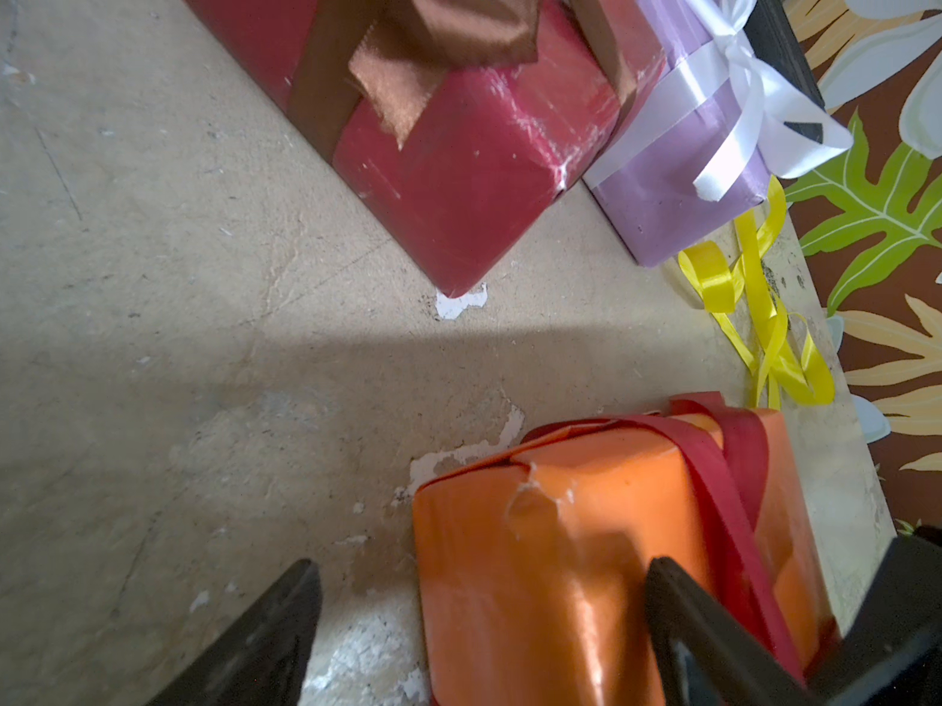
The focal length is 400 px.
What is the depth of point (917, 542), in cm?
12.3
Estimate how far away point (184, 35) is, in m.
0.139
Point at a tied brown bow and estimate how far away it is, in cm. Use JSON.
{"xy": [384, 48], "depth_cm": 10.1}
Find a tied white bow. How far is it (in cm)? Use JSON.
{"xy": [772, 100], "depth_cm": 22.0}
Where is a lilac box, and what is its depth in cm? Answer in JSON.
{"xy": [644, 190], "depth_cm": 23.7}
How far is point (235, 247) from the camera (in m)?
0.133
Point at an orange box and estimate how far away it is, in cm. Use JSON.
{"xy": [544, 527], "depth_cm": 8.8}
